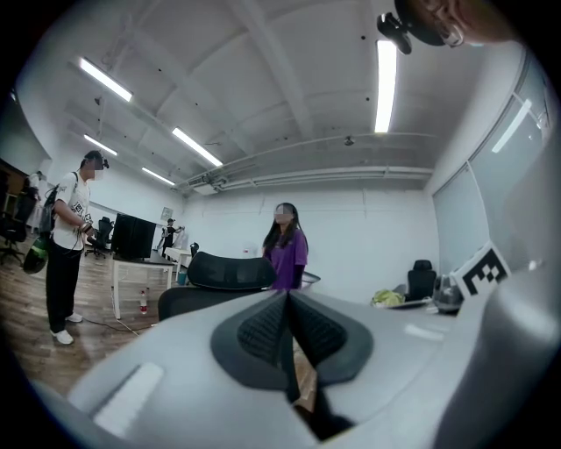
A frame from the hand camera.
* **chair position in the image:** (230, 270)
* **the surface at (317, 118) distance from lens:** 2.35 meters
